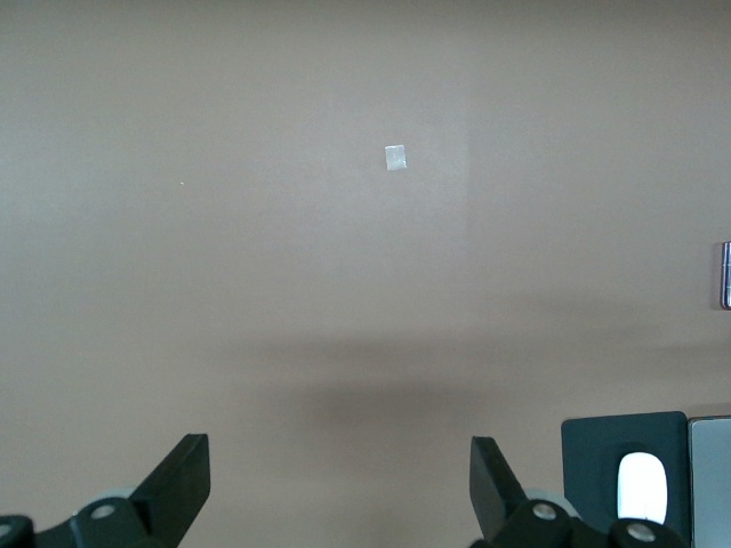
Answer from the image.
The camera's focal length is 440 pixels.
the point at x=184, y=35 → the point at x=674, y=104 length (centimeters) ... 61.7
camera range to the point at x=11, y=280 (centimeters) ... 59.7
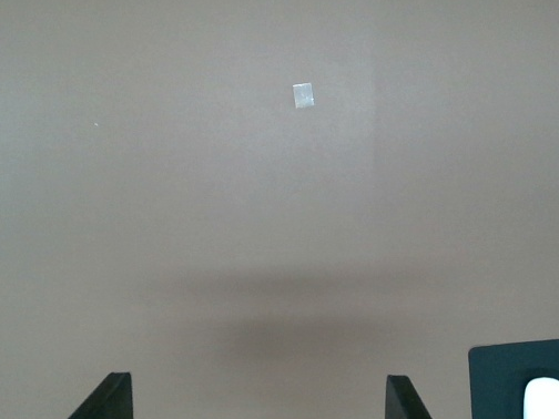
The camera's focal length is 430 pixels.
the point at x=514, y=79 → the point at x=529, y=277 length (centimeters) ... 26.1
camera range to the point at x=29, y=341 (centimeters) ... 61.3
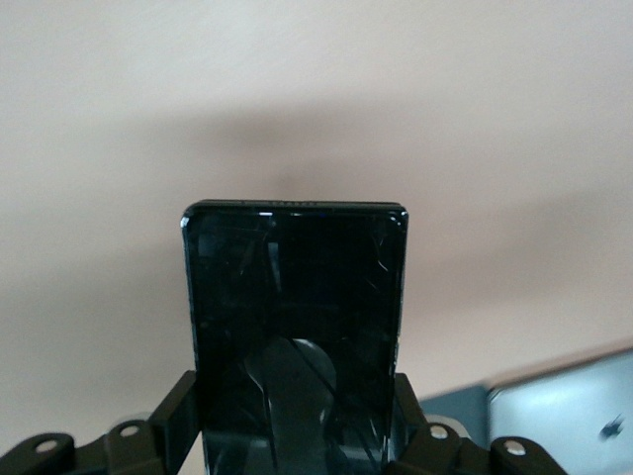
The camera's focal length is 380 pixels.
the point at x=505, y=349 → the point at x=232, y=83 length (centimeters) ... 36.7
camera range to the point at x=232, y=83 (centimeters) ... 25.9
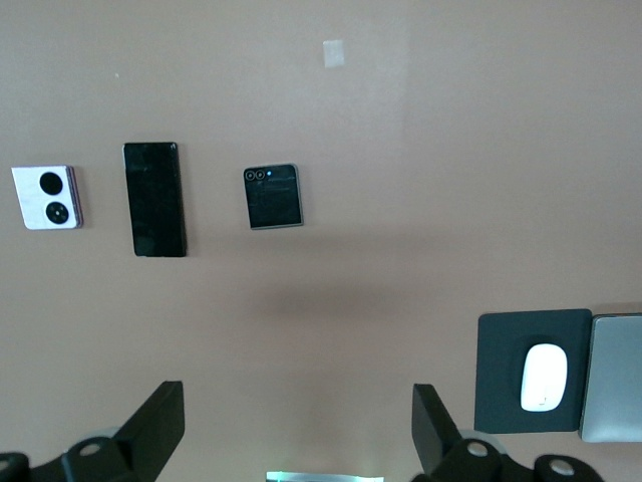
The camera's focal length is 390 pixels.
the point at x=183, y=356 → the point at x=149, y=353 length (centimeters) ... 5.1
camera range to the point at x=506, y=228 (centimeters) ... 53.0
